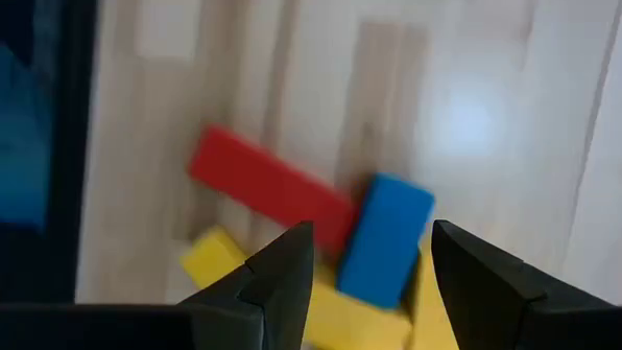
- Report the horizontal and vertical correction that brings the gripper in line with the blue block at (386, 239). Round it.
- right by 0 inches and down by 1 inch
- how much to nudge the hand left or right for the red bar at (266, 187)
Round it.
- left by 2 inches
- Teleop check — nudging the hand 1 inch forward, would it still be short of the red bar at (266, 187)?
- yes
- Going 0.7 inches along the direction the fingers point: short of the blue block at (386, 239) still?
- yes
